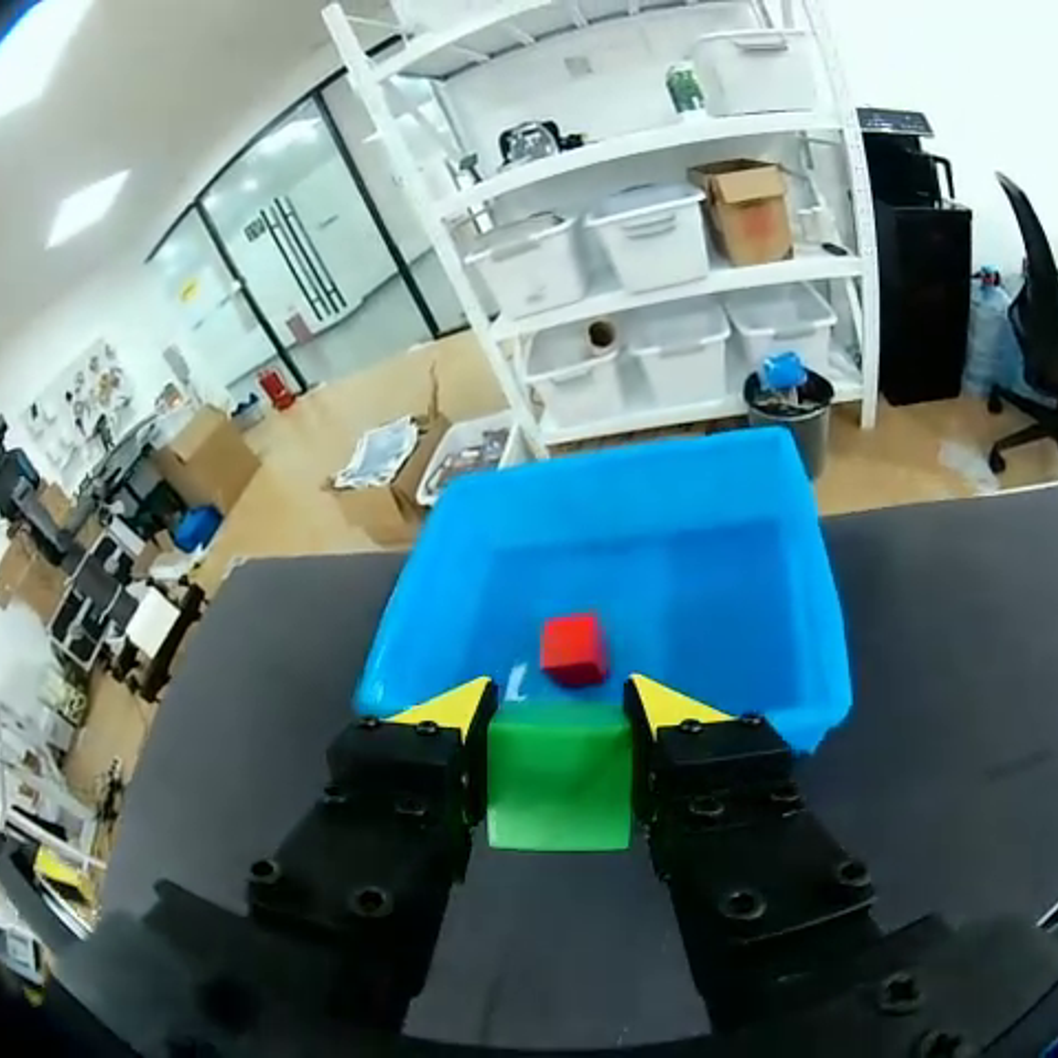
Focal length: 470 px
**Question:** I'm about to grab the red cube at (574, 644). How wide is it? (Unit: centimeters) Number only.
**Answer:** 3.3

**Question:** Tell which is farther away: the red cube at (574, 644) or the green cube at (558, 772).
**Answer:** red cube

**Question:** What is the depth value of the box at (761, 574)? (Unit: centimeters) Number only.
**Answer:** 25.9

